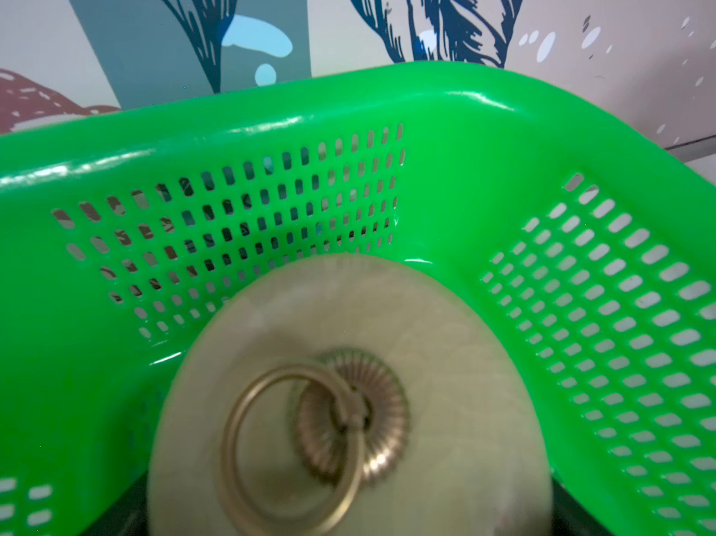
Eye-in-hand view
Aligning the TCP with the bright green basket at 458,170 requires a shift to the right.
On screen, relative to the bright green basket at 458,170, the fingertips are lower.
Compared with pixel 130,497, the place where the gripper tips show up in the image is higher.
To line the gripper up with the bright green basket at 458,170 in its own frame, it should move 5.5cm right and 5.9cm up.
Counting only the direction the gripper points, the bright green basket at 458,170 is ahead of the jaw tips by 8.7cm.
